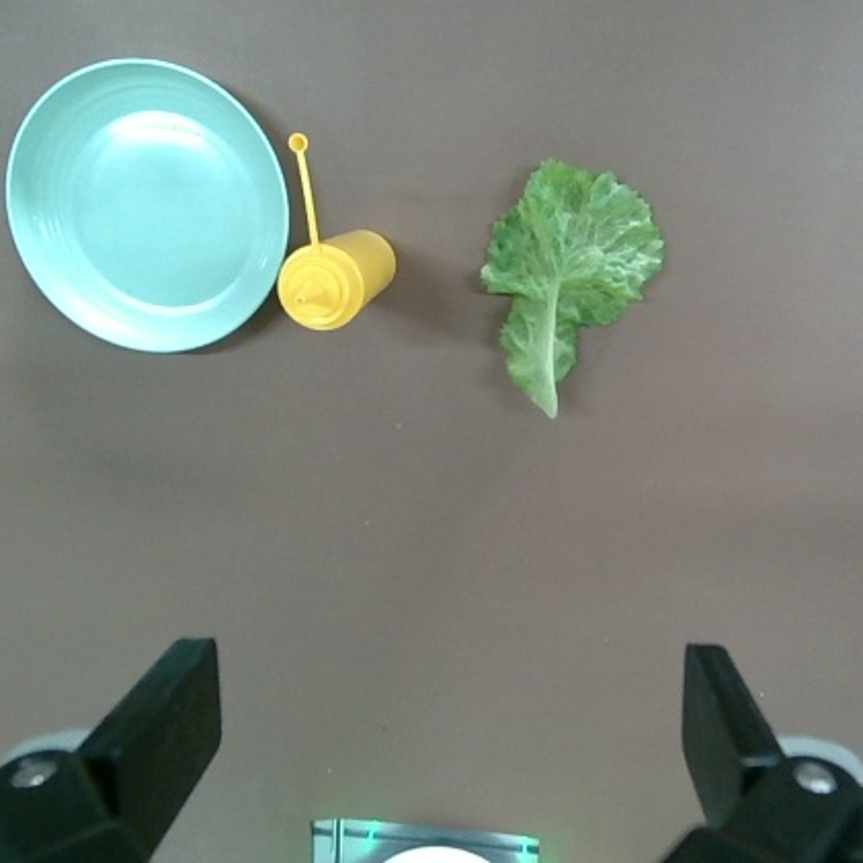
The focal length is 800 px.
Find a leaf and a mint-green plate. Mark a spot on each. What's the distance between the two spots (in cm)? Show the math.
Leaf: pixel (577, 249), depth: about 55.0 cm
Mint-green plate: pixel (144, 181), depth: about 56.0 cm
Difference across the image: about 31.0 cm
Depth difference = 56.0 - 55.0 = 1.0 cm
Total distance = sqrt(difference across the image^2 + depth difference^2) = sqrt(31.0^2 + 1.0^2) = 31.0 cm
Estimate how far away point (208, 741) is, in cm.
14.4
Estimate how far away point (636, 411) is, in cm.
59.2
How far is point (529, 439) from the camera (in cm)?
60.0
